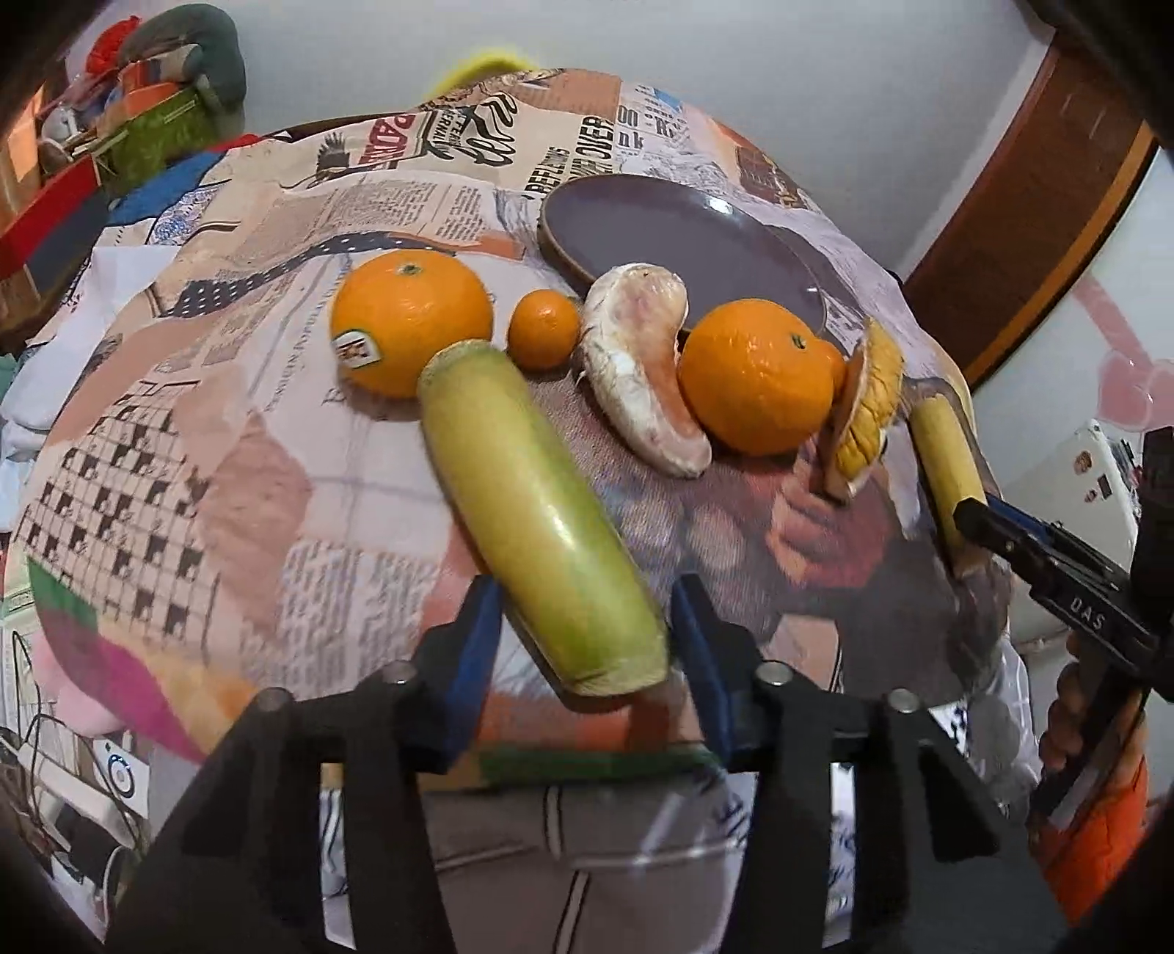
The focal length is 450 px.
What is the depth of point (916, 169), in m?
1.294
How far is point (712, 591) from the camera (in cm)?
14.6
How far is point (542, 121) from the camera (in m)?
0.433
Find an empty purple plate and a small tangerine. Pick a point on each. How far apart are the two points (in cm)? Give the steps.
Empty purple plate: at (682, 243), depth ≈ 27.6 cm
Small tangerine: at (543, 337), depth ≈ 16.9 cm
Gap in the image plane ≈ 13.3 cm
Depth gap = 27.6 − 16.9 = 10.7 cm
Distance = √(gap in the image plane² + depth gap²) = √(13.3² + 10.7²) = 17.1 cm
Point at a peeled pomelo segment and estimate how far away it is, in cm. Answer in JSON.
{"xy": [645, 367], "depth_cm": 17.2}
